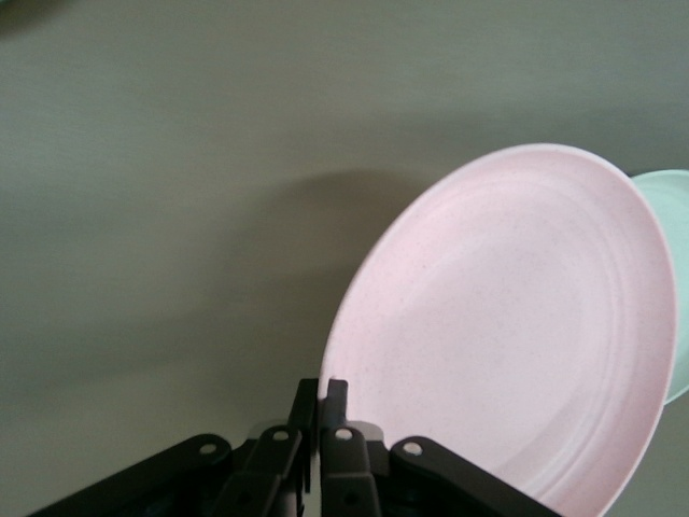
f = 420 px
Q1. How far do you reckon pixel (516,161) is from pixel (213,208), in centimetres? Just the number.
A1. 16.9

Q2. Does pixel (590,161) or pixel (213,208) sit farther from the camera?
A2. pixel (213,208)

Q3. whats closer to the camera pixel (492,195) or pixel (270,324)
A3. pixel (492,195)

Q4. How far is pixel (516,161) from where the picture was taken, in centimetres? Just the number.
A4. 17.4

Q5. Which has the lower depth value, pixel (482,87) or pixel (34,120)?
A5. pixel (34,120)

